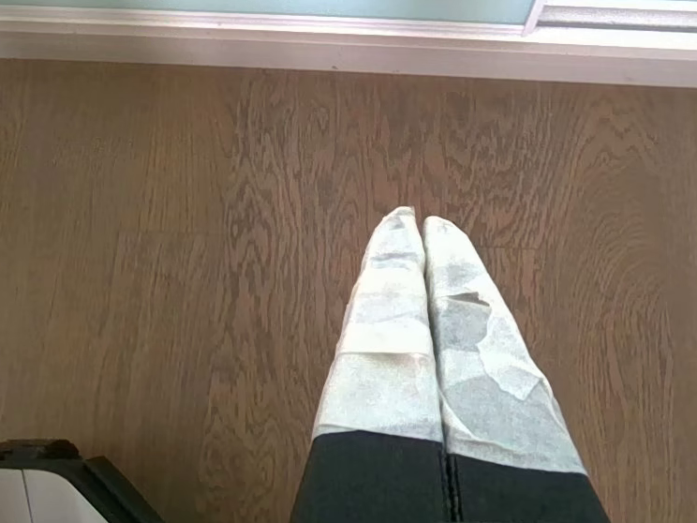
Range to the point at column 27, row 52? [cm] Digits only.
78

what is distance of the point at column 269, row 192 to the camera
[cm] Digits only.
74

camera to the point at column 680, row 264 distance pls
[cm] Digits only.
71

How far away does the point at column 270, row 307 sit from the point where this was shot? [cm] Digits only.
71

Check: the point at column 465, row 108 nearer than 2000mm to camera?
yes

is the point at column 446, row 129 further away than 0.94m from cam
no

